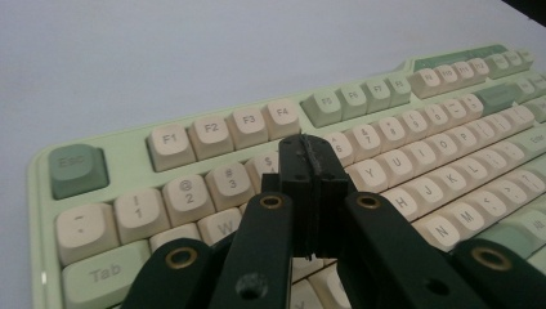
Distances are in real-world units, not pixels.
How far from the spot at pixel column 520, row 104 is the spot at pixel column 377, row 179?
about 159 millimetres

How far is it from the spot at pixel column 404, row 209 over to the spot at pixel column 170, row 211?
about 103 millimetres

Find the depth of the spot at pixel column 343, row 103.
about 160 millimetres

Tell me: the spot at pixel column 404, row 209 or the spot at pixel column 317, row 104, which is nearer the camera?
the spot at pixel column 404, row 209

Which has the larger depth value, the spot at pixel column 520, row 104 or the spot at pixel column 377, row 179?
the spot at pixel column 520, row 104

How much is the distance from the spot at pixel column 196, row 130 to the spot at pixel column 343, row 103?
about 84 millimetres

